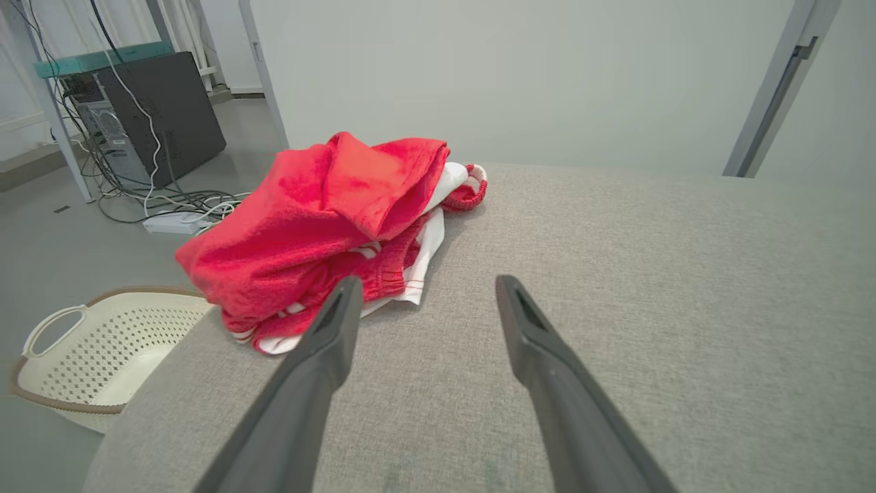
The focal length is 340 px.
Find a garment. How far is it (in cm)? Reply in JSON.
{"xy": [322, 218], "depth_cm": 19.7}
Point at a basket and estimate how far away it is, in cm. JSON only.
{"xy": [96, 349], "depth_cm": 61.4}
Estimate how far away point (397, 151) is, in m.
0.267
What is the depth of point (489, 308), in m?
0.230
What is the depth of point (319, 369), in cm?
7.5
